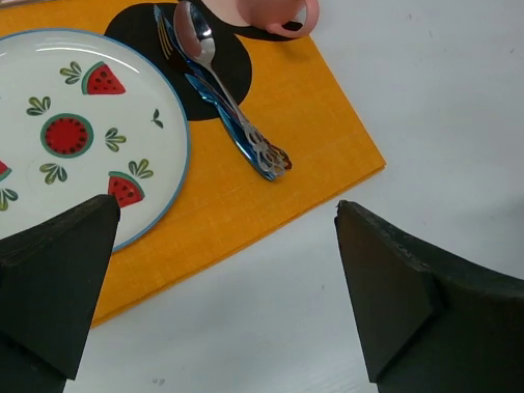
Pushing the plate at (x=48, y=119) from its left side in the image, would it travel toward the middle or the edge of the photo?
the middle
If the goal is to get the plate at (x=48, y=119) farther from the photo's vertical midline, should I tap its right or left side?
right
